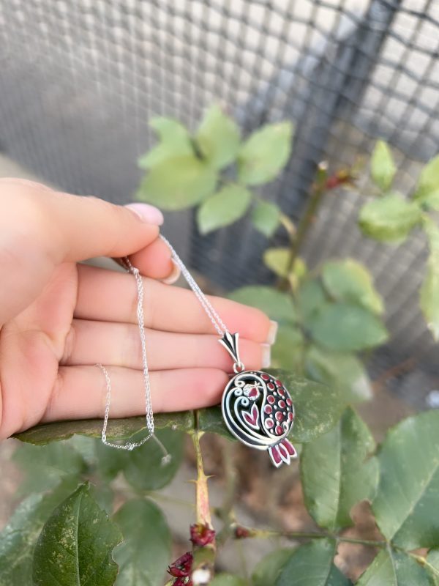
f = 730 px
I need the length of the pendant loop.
Around 1.3 centimeters.
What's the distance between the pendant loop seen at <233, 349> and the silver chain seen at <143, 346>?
Around 2.7 centimeters.
